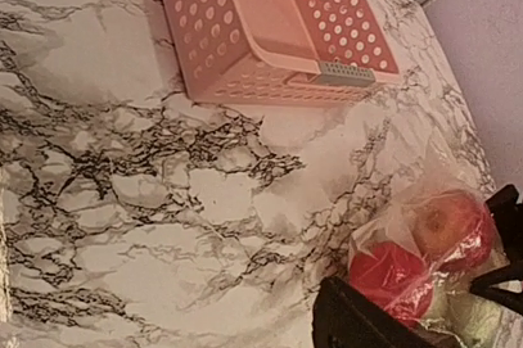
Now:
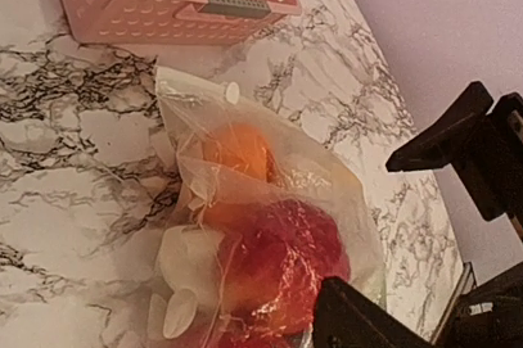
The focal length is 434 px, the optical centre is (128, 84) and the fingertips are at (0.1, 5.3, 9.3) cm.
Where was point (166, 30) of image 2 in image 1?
[276, 94]
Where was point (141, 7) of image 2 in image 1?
[258, 73]
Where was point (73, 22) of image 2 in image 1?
[189, 81]
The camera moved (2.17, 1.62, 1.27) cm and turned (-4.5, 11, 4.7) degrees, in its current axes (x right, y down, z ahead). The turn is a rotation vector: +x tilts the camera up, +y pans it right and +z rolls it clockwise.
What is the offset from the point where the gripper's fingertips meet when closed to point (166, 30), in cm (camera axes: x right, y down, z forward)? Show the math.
Match in image 1: (276, 94)
Lens distortion: small
Corrected for the turn = (276, 94) rotated by (4.5, -11, -4.7) degrees = (187, 52)
Disparity in y = 52 - 30 = 22 px
Pixels from centre = 52 - 84 = -32 px
Depth = (focal length × move down - pixels from centre × move ahead) / disparity = (434 × 1.62 - (-32) × 1.27) / 22 = (703.08 - (-40.64)) / 22 = 743.72 / 22 = 33.8 cm
Right of the camera = (x - centre x) × depth / focal length = (166 - 128) × 33.8 / 434 = 3.0 cm
Down from the camera = (y - centre y) × depth / focal length = (30 - 84) × 33.8 / 434 = -4.2 cm
From the fingertips = (right, down, depth) - fingertips = (3.0, -4.2, 33.8) - (0.1, 5.3, 9.3) = (2.9, -9.5, 24.5) cm
Between the fingers? no
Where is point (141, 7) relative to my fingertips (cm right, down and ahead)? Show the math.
Match in image 1: (258, 73)
Lens distortion: too large to triangulate
Depth by eye ≈ 28.5 cm
Right of the camera = (x - centre x) × depth / focal length = (141 - 128) × 28.5 / 434 = 0.9 cm
Down from the camera = (y - centre y) × depth / focal length = (7 - 84) × 28.5 / 434 = -5.1 cm
From the fingertips = (right, down, depth) - fingertips = (0.9, -5.1, 28.5) - (0.1, 5.3, 9.3) = (0.8, -10.4, 19.2) cm
Between the fingers? no
